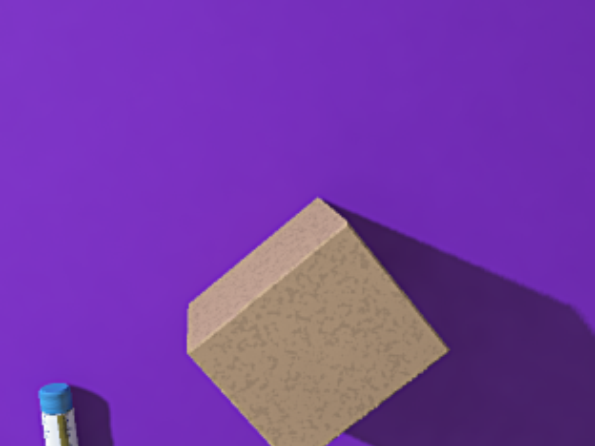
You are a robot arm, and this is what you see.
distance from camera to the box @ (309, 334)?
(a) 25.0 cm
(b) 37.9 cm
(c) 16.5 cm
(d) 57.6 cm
a
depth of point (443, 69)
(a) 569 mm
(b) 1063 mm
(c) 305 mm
c
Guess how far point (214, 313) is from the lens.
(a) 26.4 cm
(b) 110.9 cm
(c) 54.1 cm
a
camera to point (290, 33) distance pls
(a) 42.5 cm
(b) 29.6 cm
b
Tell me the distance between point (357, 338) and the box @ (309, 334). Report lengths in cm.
1.5 cm.
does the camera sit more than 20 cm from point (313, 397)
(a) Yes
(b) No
a
